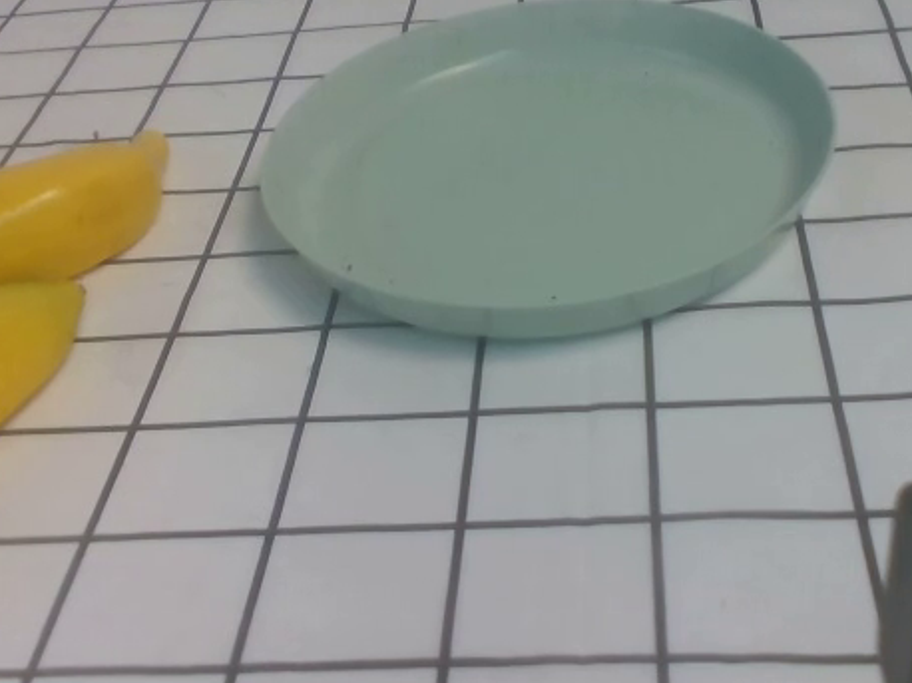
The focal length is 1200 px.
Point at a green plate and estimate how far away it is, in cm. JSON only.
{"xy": [548, 168], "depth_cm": 42.4}
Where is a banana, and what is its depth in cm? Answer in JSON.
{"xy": [46, 218], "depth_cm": 38.4}
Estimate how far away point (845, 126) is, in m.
0.438
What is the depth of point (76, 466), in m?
0.338
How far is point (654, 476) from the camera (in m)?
0.313
